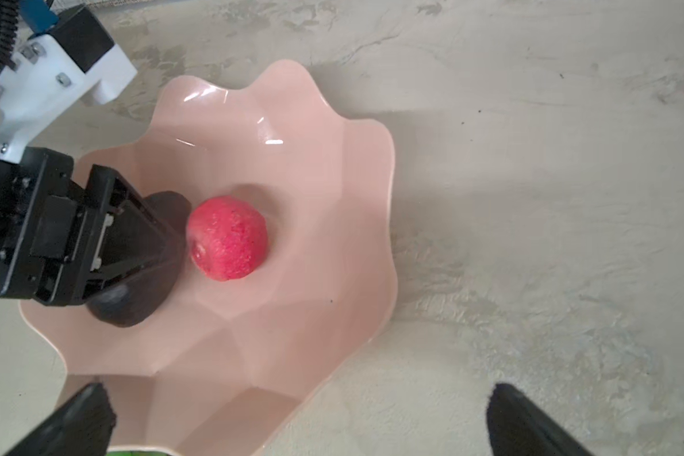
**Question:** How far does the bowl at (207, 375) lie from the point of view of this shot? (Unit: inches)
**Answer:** 9.5 in

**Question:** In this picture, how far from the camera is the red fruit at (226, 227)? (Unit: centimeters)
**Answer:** 25.3 cm

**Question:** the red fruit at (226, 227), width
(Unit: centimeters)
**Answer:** 5.3 cm

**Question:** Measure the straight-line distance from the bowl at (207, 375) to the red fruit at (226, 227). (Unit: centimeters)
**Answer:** 8.7 cm

